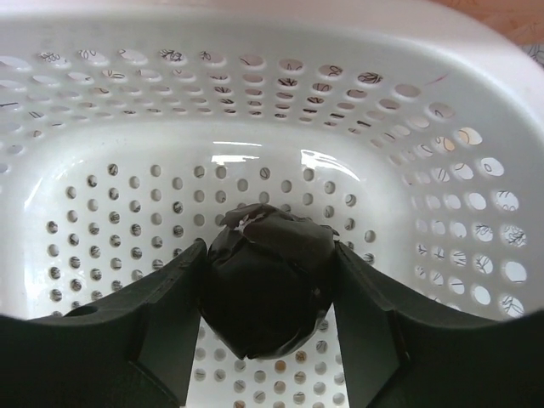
Operator: I'd like the distance from the camera to the spot at column 478, row 69. (in centimetres) Tell me briefly.
Robot: It's 7.7 cm away.
Operator: How far does the spot at column 359, row 199 lie from the point of view of this shot (centimetres)? Tell me briefly.
Robot: The depth is 16.4 cm.
Operator: Can you tell if the spot at column 4, row 185 is more than 10 cm away from the camera? (Y/N)
Robot: Y.
Operator: Next: the spot at column 390, row 103 or the spot at column 436, row 343, which is closer to the camera? Tell me briefly.
Robot: The spot at column 436, row 343, by the look of it.
Operator: What is the distance between the spot at column 436, row 343 and the spot at column 428, row 218, measured point to point (centimetres)? Tell me briefly.
Robot: The distance is about 10.5 cm.
Operator: how far apart the spot at column 4, row 185 and the spot at column 478, row 69
(in centimetres) Tell me briefly.
Robot: It comes to 18.9 cm.
Operator: The spot at column 428, row 218: less than 20 cm from camera? (Y/N)
Robot: Y.
Operator: So how far away from us is the spot at column 150, row 229 in this picture (centimetres)? Tell me briefly.
Robot: Somewhere near 16.6 cm.
